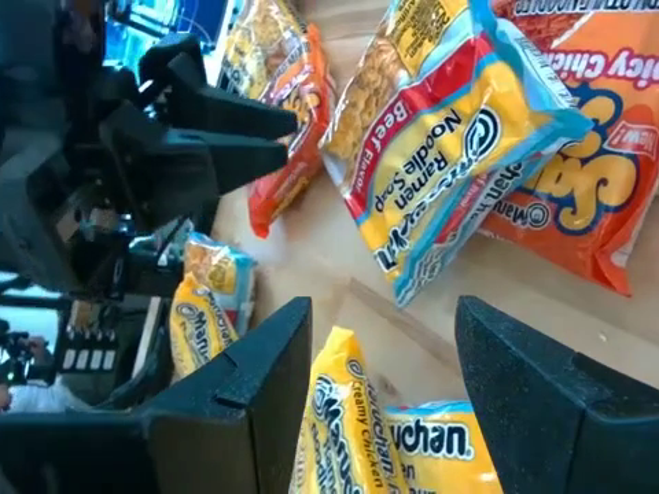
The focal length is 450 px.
Query: how far the orange spicy chicken packet at column 629, row 137 from gripper fingers
(in cm) Return JSON.
Result: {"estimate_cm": 11.3}
